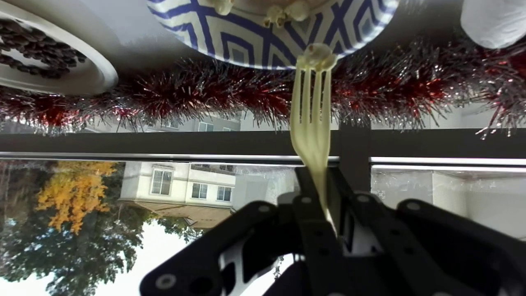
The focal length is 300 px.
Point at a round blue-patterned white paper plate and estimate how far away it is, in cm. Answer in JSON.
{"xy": [231, 37], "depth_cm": 23.3}
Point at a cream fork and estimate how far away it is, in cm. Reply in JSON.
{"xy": [309, 123], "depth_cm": 17.5}
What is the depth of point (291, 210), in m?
0.126
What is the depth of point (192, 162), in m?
0.609
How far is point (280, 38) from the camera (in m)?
0.237
